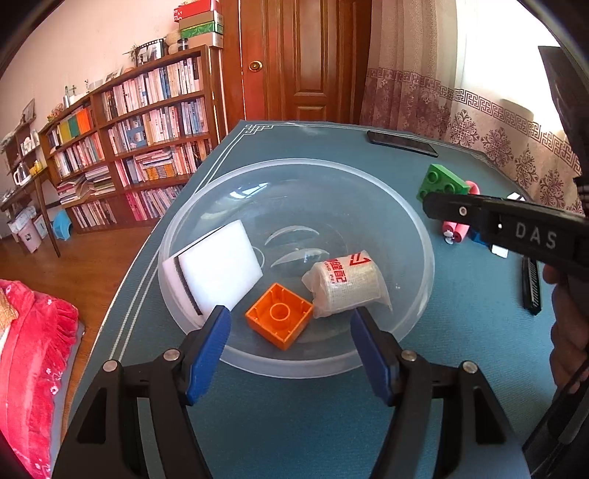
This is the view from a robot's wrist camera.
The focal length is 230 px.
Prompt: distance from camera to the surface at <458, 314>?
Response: around 15.2 cm

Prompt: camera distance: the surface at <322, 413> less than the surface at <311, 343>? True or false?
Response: true

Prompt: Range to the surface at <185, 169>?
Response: around 121.4 cm

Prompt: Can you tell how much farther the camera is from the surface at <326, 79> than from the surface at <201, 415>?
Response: around 88.5 cm

